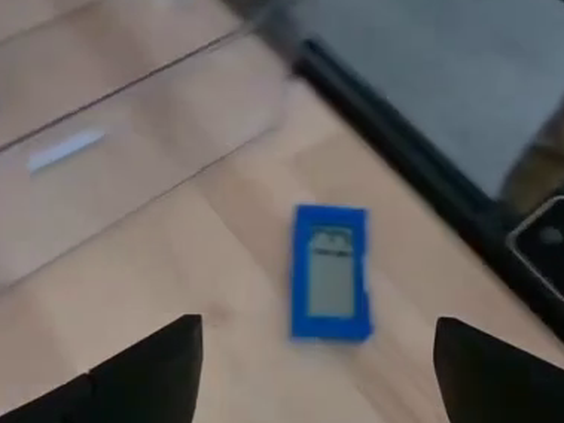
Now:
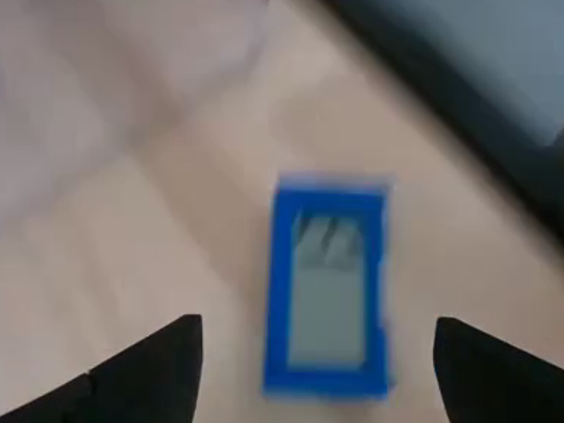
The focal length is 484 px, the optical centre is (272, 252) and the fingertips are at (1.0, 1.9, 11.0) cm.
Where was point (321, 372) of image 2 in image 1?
[327, 321]
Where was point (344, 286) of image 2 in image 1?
[341, 270]
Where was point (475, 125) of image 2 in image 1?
[427, 172]
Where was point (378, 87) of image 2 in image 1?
[359, 145]
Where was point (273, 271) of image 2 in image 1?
[295, 260]
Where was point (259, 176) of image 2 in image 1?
[284, 201]
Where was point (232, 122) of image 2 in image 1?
[264, 167]
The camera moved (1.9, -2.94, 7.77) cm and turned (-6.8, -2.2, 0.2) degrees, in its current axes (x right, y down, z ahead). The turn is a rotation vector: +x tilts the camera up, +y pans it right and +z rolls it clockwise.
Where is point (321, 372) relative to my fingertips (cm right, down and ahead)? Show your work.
In image 1: (327, 321)
Lens distortion: small
With the camera's turn undone = (327, 321) rotated by (6.8, 2.2, -0.2) degrees = (345, 263)
Shift in y = 263 - 372 = -109 px
Pixels from centre = 263 - 252 = 11 px
Depth = (focal length * move down - pixels from centre * move ahead) / shift = (484 * (-2.94) - 11 * 7.77) / (-109) = (-1422.96 - 85.47) / (-109) = -1508.43 / (-109) = 13.8 cm
Right of the camera = (x - centre x) * depth / focal length = (321 - 272) * 13.8 / 484 = 1.4 cm
Down from the camera = (y - centre y) * depth / focal length = (372 - 252) * 13.8 / 484 = 3.4 cm
From the fingertips = (right, down, depth) - fingertips = (1.4, 3.4, 13.8) - (1.0, 1.9, 11.0) = (0.4, 1.5, 2.8) cm
Between the fingers? no
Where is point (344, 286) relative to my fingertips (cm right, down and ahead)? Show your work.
In image 1: (341, 270)
Lens distortion: small
With the camera's turn undone = (341, 270) rotated by (6.8, 2.2, -0.2) degrees = (360, 212)
Shift in y = 212 - 286 = -74 px
Pixels from centre = 212 - 252 = -40 px
Depth = (focal length * move down - pixels from centre * move ahead) / shift = (484 * (-2.94) - (-40) * 7.77) / (-74) = (-1422.96 - (-310.8)) / (-74) = -1112.16 / (-74) = 15.0 cm
Right of the camera = (x - centre x) * depth / focal length = (344 - 272) * 15.0 / 484 = 2.2 cm
Down from the camera = (y - centre y) * depth / focal length = (286 - 252) * 15.0 / 484 = 1.1 cm
From the fingertips = (right, down, depth) - fingertips = (2.2, 1.1, 15.0) - (1.0, 1.9, 11.0) = (1.2, -0.8, 4.0) cm
Between the fingers? no
